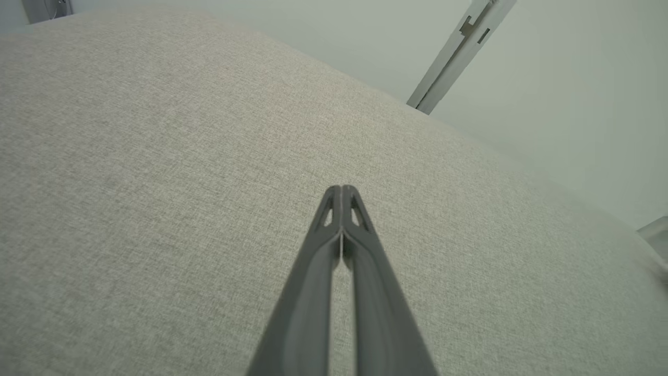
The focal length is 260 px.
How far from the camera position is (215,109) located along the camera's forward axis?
21.7 centimetres

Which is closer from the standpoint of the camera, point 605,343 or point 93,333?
point 93,333

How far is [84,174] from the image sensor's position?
0.144 metres

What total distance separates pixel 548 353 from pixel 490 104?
2.098 feet

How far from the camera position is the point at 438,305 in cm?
17.8

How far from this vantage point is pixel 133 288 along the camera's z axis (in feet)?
0.398

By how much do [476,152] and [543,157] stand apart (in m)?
0.559

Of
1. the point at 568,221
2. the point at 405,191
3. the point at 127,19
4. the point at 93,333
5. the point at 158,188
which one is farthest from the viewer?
the point at 568,221

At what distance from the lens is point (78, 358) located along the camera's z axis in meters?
0.100

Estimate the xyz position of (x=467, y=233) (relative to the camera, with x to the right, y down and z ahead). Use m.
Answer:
(0.122, 0.052, 0.235)

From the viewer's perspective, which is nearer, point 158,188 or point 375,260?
point 375,260

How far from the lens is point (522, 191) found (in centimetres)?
34.2

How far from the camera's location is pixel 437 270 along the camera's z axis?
0.641ft

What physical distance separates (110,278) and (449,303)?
20.7cm

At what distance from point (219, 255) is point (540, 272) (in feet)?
0.936

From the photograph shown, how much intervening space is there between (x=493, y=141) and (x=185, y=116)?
2.612 feet

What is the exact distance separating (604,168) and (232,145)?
1.052 m

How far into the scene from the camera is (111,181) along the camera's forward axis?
14.7 cm

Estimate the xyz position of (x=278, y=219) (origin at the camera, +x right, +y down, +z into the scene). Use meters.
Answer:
(-0.039, 0.028, 0.173)

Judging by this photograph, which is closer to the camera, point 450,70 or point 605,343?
point 605,343

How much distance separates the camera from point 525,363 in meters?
0.175

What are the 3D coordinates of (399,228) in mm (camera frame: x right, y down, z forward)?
(52, 42, 207)

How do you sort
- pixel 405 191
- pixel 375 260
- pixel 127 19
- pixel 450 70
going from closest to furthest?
pixel 375 260, pixel 405 191, pixel 127 19, pixel 450 70
